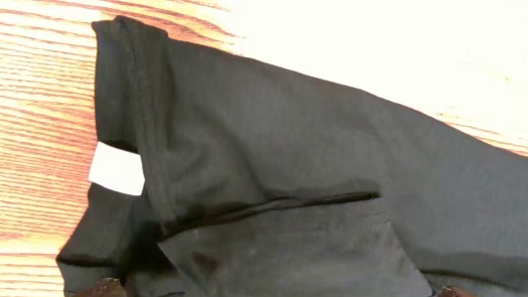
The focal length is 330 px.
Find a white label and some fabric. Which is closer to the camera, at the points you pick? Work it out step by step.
White label: pixel (116, 174), depth ≈ 20.8 cm
Fabric: pixel (324, 205), depth ≈ 23.5 cm
Depths: 20.8 < 23.5
Answer: white label
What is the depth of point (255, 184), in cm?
22.7
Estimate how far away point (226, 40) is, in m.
0.200
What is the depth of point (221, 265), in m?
0.231
